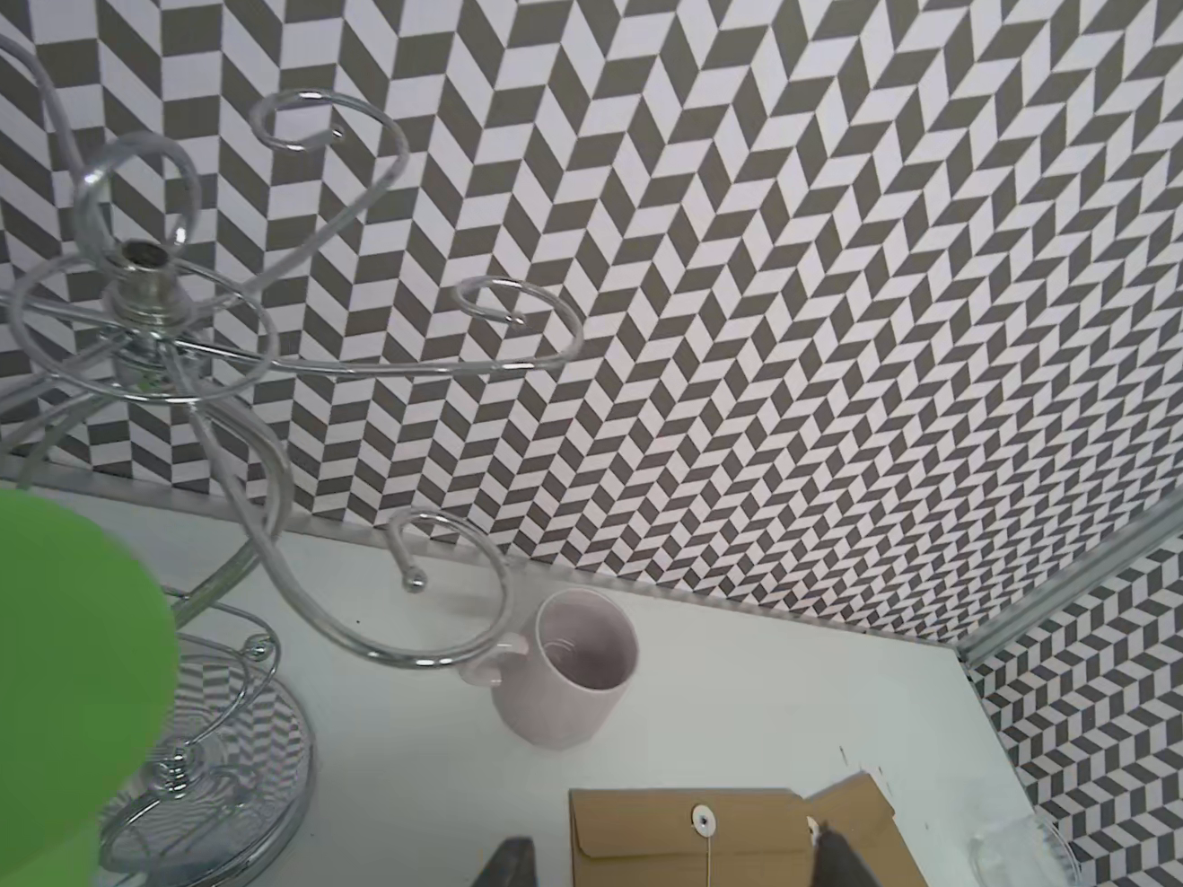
**Question:** From the camera's view, which side of the pale pink ceramic mug should you push, left or right, to slide it away from the cup?
(a) right
(b) left
**Answer:** a

**Question:** If the cup were nudged slightly to the right from the camera's view, would the cup and the pale pink ceramic mug end up further apart or closer together?
(a) further apart
(b) closer together
**Answer:** a

